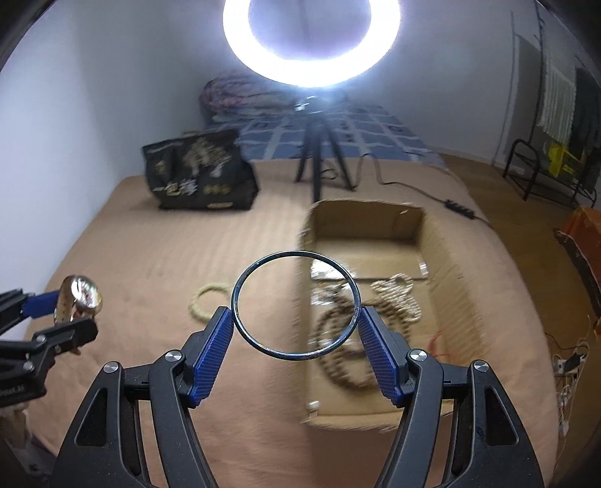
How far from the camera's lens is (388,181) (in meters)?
0.465

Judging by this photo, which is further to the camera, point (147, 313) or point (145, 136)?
point (145, 136)

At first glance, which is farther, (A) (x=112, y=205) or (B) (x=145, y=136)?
(B) (x=145, y=136)

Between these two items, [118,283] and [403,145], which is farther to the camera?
[403,145]

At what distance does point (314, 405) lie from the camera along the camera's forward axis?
0.584 feet

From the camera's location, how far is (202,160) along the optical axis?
0.367m

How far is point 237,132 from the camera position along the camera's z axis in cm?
33.0

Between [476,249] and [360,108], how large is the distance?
45.20 inches

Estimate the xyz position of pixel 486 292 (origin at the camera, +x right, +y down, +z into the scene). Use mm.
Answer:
(278, 63, 249)

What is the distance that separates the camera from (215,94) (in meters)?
0.887

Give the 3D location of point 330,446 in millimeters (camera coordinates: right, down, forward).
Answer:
(32, 181, 154)

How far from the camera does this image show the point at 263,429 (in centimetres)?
16.9

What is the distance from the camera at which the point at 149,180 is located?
0.402 metres

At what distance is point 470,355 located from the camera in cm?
15.9

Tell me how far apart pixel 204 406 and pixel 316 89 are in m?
0.448

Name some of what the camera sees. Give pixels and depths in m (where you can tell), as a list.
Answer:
- thin metal bangle (243, 279)
- pale rope bracelet (404, 291)
- yellowish bracelet (208, 300)
- cable (459, 208)
- watch (80, 296)
- cardboard box (436, 240): 0.258 m

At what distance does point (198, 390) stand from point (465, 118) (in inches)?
79.34

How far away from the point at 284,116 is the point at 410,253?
0.954m
